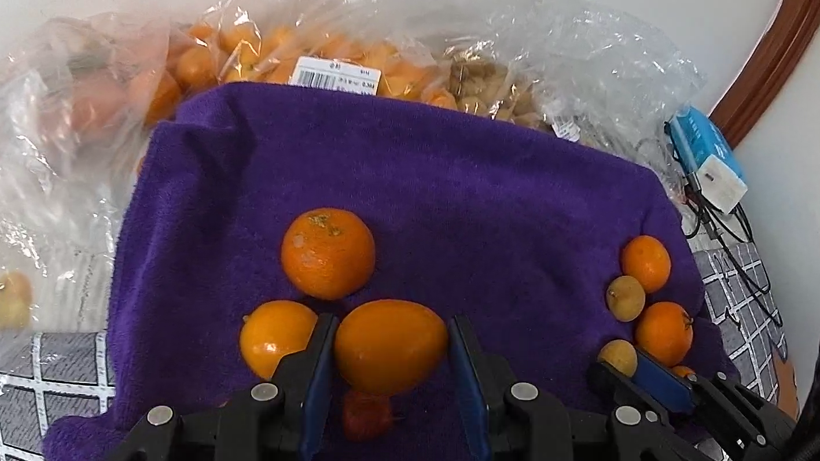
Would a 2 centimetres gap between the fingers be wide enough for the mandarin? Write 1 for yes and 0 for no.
0
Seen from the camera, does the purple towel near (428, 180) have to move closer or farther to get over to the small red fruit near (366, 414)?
Closer.
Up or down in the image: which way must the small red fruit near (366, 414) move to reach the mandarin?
Up.
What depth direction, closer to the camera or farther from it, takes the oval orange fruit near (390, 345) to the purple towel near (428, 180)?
Farther.
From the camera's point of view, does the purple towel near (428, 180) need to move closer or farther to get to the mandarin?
Closer.
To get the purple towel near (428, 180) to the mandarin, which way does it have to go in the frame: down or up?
Down.
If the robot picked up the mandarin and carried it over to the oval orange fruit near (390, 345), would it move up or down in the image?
Down.
